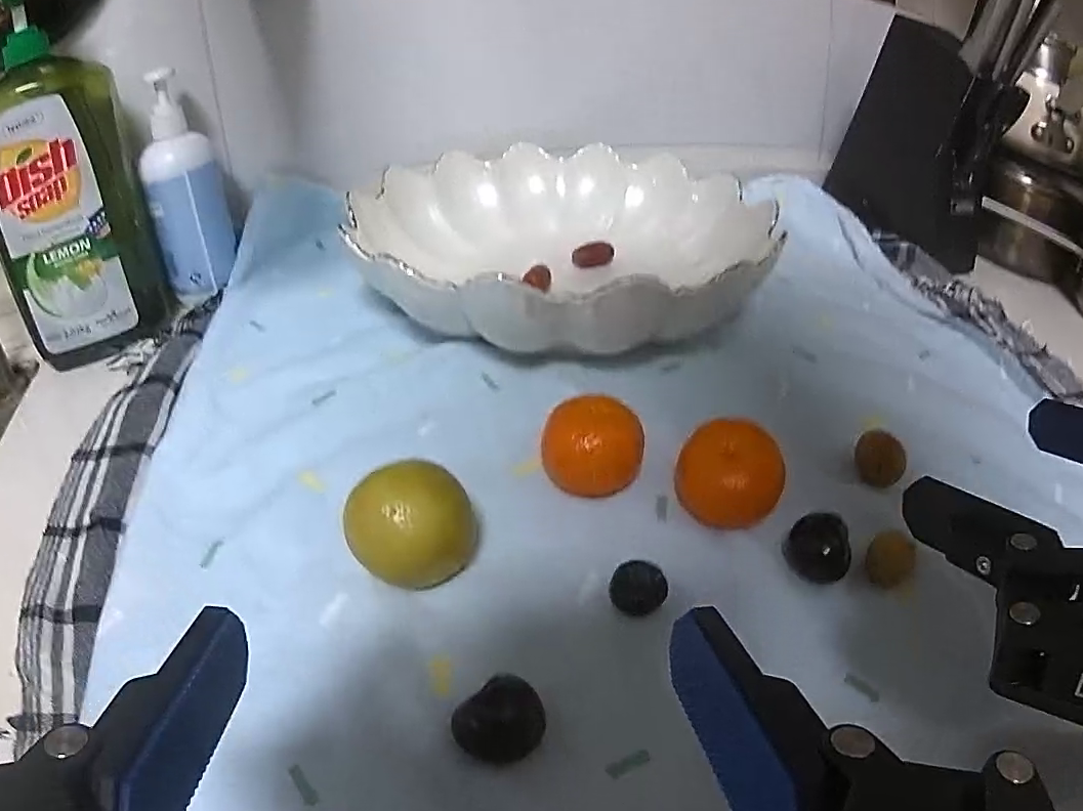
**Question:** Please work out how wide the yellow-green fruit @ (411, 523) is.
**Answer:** 4.6cm.

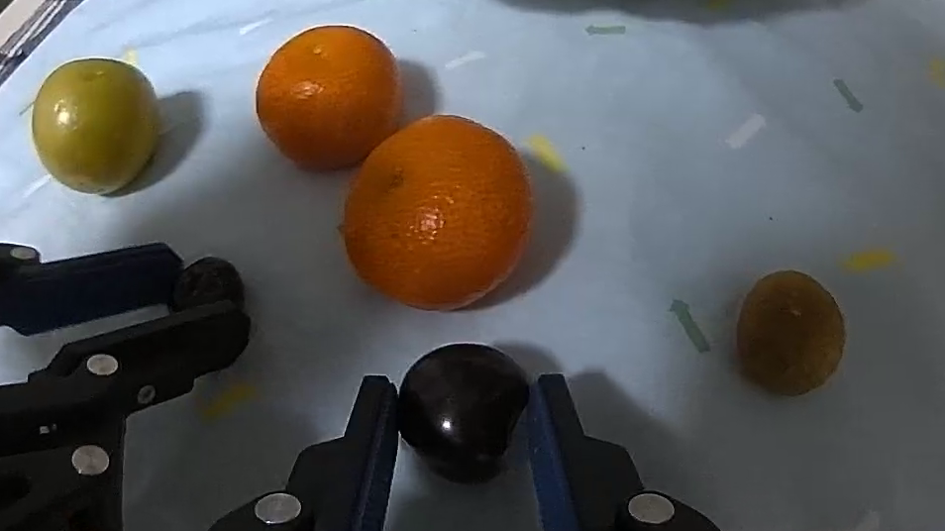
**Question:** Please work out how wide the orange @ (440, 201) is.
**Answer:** 4.3cm.

